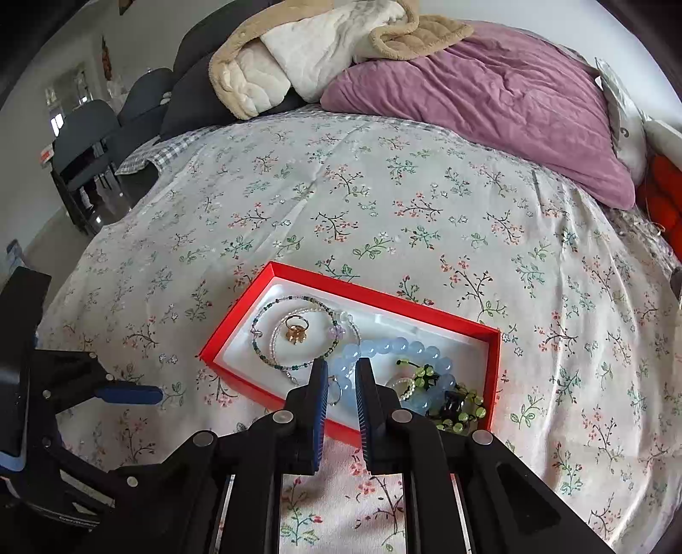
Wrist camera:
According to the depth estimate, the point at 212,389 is 0.192 meters from the camera.
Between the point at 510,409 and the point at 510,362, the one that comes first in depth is the point at 510,409.
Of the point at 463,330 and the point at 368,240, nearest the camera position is the point at 463,330.
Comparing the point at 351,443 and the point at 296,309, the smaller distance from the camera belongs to the point at 351,443.
